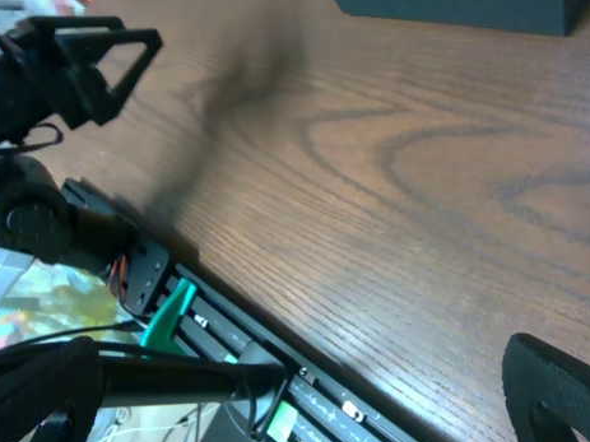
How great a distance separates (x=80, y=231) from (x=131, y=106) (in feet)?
0.869

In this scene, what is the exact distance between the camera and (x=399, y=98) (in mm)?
342

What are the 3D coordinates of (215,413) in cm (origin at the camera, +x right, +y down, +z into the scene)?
(-6.3, 15.3, 33.0)

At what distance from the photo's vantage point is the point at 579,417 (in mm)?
67

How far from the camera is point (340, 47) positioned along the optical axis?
15.61 inches

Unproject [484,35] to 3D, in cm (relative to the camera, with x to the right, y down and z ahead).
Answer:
(14.7, -14.4, 31.6)

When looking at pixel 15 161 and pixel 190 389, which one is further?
pixel 15 161

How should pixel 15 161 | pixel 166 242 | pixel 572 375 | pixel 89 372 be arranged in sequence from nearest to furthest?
pixel 572 375 → pixel 89 372 → pixel 15 161 → pixel 166 242

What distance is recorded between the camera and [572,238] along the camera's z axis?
243 mm

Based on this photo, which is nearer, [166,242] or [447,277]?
[447,277]

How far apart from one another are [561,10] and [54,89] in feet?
1.166

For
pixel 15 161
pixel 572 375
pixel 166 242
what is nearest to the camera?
pixel 572 375

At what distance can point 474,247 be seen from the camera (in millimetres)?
273

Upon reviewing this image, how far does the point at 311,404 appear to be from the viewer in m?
0.284

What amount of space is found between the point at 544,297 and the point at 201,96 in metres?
0.417

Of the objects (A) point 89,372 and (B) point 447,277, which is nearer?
(A) point 89,372

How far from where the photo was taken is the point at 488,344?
0.251 metres

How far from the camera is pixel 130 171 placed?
1.769 feet

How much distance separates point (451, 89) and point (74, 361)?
31.4 cm

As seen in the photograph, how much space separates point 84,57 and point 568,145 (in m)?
0.336

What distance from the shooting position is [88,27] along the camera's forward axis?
1.218 ft

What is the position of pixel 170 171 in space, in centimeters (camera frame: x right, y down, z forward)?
(-14.8, -5.9, 49.0)

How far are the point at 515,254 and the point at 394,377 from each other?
0.112 m
